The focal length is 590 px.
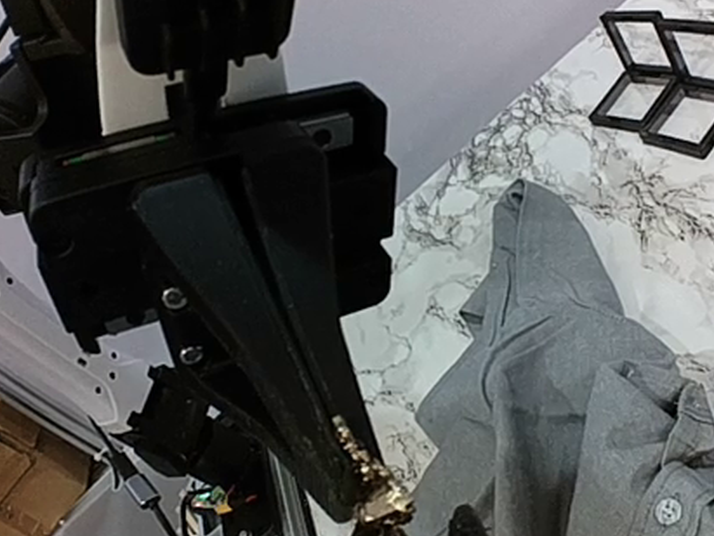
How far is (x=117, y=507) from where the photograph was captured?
70.9 centimetres

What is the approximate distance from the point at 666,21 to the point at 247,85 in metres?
0.420

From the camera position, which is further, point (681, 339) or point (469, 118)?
point (469, 118)

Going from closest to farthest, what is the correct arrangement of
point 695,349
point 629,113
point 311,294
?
point 311,294, point 695,349, point 629,113

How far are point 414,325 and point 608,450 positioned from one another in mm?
283

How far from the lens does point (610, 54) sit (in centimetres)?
56.6

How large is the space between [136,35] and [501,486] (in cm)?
27.0

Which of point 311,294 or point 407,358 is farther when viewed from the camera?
point 407,358

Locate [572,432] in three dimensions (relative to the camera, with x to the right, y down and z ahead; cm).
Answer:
(12.4, 9.8, 32.3)

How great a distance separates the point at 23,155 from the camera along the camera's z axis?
0.213 meters

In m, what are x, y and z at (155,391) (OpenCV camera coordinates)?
(-0.180, 0.111, 0.502)

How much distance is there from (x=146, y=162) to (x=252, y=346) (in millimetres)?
52

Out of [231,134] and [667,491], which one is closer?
[231,134]

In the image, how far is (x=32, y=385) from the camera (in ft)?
2.355

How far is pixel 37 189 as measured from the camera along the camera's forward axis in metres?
0.124

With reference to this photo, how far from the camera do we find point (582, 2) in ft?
2.118

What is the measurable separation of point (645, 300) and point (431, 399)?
17.3 centimetres

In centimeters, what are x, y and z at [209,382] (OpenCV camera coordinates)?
(-3.8, 3.0, 14.9)

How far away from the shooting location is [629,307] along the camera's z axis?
377mm

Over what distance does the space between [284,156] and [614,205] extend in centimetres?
38.0

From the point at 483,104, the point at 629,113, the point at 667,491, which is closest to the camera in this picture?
the point at 667,491

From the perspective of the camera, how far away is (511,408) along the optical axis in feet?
1.044

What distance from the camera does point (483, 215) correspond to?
54.9 cm
